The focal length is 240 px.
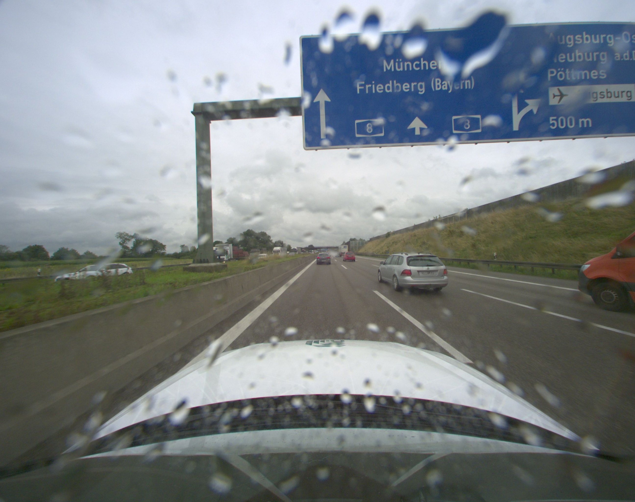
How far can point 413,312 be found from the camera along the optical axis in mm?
6661

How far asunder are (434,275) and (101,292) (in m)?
7.87

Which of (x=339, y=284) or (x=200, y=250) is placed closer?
(x=200, y=250)

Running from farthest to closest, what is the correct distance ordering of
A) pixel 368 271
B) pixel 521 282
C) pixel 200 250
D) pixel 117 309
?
pixel 368 271 → pixel 521 282 → pixel 200 250 → pixel 117 309

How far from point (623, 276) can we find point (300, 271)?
1562 cm

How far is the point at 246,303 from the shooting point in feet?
23.0

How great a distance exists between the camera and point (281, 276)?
1292cm

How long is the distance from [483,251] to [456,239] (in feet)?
32.2

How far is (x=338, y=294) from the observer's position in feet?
27.6

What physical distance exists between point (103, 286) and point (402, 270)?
26.0 feet

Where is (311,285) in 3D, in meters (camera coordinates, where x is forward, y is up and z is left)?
(10.87, -1.61, 0.50)

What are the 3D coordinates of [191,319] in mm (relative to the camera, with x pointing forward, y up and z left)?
(4341, -1259, 2377)

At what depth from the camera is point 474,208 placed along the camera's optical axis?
39.8 metres

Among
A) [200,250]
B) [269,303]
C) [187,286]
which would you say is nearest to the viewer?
[187,286]

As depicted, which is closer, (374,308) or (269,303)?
(374,308)

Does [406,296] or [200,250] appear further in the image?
[200,250]

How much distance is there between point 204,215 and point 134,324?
21.9 ft

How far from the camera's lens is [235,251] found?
4371cm

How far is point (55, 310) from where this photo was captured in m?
2.70

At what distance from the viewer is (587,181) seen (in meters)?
22.7

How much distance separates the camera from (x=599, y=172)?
71.1 ft

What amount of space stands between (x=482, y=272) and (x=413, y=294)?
11006mm

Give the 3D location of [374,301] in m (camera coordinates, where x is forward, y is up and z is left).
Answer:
(7.25, -1.57, -1.59)
